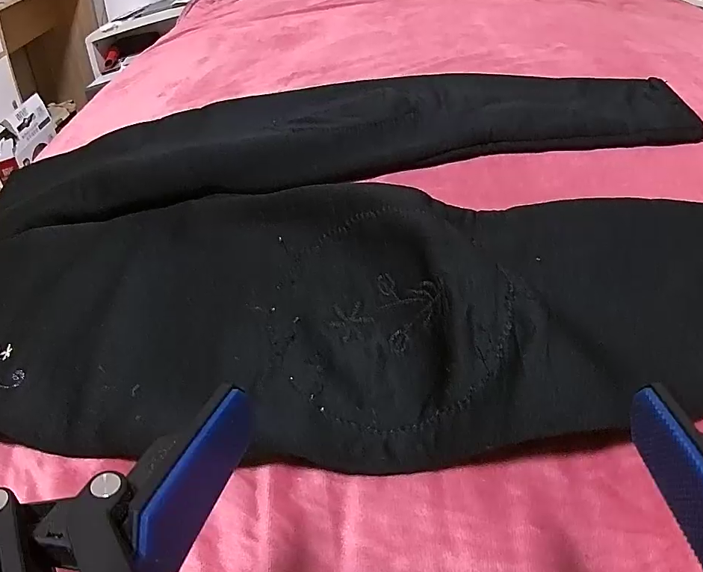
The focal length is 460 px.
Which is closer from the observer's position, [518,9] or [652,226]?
[652,226]

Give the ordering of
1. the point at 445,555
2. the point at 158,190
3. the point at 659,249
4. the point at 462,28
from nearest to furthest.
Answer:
the point at 445,555
the point at 659,249
the point at 158,190
the point at 462,28

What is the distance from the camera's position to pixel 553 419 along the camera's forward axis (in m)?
0.200

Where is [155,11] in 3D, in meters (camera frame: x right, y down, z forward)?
(-0.801, -1.003, 1.411)

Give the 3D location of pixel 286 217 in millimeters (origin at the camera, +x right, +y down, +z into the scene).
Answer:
(-46, -47, 319)

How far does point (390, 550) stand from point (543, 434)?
91mm

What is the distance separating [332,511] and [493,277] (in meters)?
0.154

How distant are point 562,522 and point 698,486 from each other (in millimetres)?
141

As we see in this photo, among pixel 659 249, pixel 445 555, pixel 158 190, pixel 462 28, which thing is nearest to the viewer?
pixel 445 555

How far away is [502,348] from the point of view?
0.740 ft

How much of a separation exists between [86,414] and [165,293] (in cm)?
9.7

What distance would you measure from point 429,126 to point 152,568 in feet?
1.224

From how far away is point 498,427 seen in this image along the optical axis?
20.5cm

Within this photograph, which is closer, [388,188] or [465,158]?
[388,188]

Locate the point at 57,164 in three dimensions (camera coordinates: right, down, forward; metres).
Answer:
(-0.366, -0.138, 0.465)

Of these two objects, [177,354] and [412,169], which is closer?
[177,354]

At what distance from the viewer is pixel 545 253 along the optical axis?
26.6 centimetres

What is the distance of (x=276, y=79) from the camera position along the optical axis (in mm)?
544

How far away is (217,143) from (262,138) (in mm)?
39

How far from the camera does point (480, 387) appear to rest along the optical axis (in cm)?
21.7

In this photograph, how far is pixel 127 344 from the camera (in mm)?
268

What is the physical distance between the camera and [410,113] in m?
0.388

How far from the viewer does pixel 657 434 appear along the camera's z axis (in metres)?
0.083
